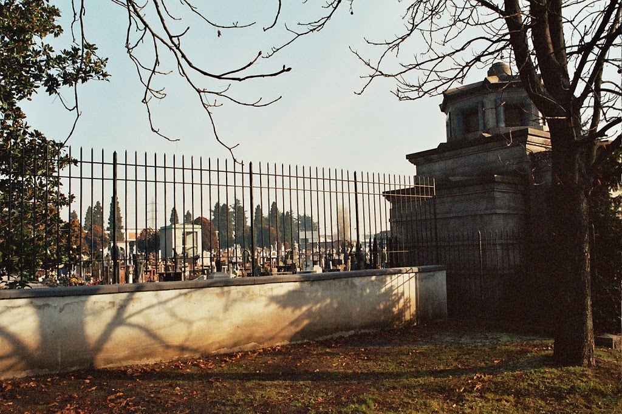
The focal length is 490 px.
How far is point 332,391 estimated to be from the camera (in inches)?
241

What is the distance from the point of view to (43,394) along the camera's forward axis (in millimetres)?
5938

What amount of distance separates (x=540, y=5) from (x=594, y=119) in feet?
6.50

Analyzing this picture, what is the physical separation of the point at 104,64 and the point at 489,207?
984cm

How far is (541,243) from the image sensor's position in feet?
38.4

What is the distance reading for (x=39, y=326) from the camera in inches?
265

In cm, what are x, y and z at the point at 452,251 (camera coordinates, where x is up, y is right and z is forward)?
(-118, 380, 1322)

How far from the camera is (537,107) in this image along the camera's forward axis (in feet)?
24.0

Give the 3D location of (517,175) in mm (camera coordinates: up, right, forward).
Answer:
(915, 5937, 14117)

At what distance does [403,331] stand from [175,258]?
201 inches

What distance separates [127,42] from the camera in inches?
153

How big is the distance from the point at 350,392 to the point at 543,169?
32.4ft

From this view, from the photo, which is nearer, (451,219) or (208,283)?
(208,283)

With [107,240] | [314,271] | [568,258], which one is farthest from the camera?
[107,240]

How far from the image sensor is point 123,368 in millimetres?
7215

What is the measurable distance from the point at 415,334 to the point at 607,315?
3.76 m

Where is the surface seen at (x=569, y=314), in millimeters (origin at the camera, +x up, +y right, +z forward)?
(-1530, 3689, 7020)

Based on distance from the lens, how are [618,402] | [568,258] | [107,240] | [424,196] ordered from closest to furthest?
[618,402]
[568,258]
[424,196]
[107,240]

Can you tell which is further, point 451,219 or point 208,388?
point 451,219

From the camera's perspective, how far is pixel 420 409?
5441mm

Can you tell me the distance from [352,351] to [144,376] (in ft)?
11.4

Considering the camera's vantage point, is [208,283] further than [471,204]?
No

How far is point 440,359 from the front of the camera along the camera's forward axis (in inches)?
306
